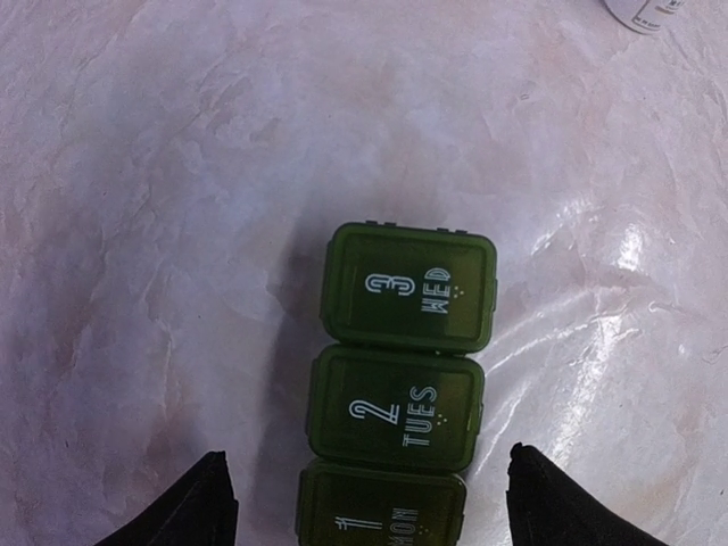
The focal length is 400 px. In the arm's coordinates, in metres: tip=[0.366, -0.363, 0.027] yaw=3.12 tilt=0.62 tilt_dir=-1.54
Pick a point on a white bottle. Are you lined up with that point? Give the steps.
White bottle: at (645, 16)
Where the gripper would land if lowered straight down: (370, 472)
Offset right in the image ≈ 0.125 m
Offset up in the image ≈ 0.163 m
Image right, in the arm's axes = (cos(yaw), sin(yaw)) = (cos(3.12), sin(3.12)) = (-1.000, 0.022)
Image up, in the arm's axes = (-sin(yaw), cos(yaw)) = (-0.022, -1.000)
Move = offset right × image right + offset up × image up = 0.125 × (-1.000, 0.022) + 0.163 × (-0.022, -1.000) = (-0.129, -0.160) m
Goal = tip + move = (0.366, -0.363) + (-0.129, -0.160) = (0.237, -0.523) m
Distance to move = √((-0.129)² + (-0.160)²) = 0.206 m
Lined up (within 0.02 m)? 0.206 ≥ 0.02, so no
